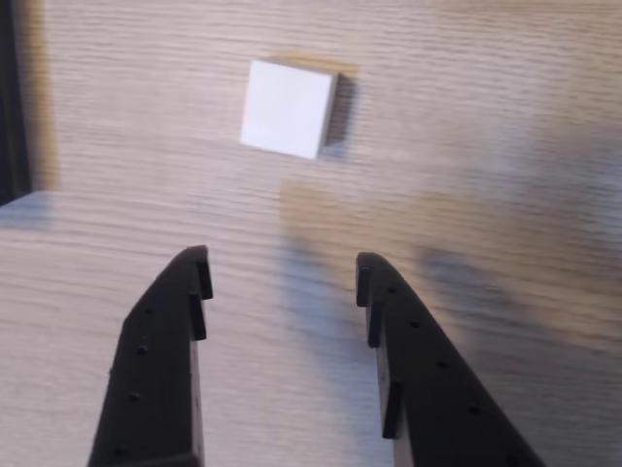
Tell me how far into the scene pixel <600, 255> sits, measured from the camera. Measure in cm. Seen from the camera, pixel <600, 255> lies at a depth of 14.5cm.
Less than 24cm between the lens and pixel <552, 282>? Yes
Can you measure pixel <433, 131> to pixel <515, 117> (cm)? The direct distance between pixel <433, 131> and pixel <515, 117> works out to 3.0cm.
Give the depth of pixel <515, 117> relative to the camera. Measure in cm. Looking through the camera, pixel <515, 117> is about 13.4cm away.
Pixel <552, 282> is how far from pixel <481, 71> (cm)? Measured point to point, pixel <481, 71> and pixel <552, 282> are 8.6cm apart.
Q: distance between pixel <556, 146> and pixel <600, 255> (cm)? The segment joining pixel <556, 146> and pixel <600, 255> has a length of 5.1cm.
